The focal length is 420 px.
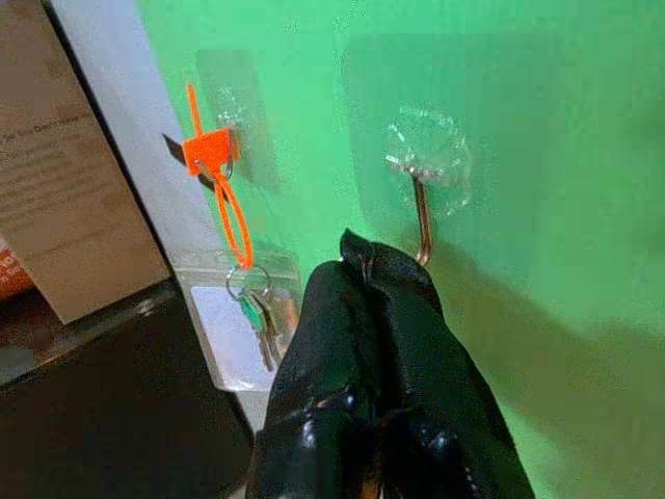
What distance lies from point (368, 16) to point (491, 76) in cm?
3.3

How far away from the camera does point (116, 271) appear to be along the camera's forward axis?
0.590 m

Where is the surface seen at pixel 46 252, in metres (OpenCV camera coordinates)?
(-0.368, 0.009, 0.536)

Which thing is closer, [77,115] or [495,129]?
[495,129]

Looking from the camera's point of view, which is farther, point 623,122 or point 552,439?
point 552,439

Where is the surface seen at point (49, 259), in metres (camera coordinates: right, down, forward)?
(-0.368, 0.019, 0.541)

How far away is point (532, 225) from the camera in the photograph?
0.264 ft

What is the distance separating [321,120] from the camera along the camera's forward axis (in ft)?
0.401

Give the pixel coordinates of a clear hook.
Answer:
(424, 213)

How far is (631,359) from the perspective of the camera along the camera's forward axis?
0.076 metres

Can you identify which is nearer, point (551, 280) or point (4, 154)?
point (551, 280)

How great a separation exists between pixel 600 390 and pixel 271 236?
0.473ft

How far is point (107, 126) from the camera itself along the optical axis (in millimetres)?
523

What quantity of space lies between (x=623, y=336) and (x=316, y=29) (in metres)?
0.098

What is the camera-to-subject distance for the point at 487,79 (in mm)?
76

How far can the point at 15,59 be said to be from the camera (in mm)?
454

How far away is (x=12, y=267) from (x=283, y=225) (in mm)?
647

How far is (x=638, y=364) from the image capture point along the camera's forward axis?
0.076 meters
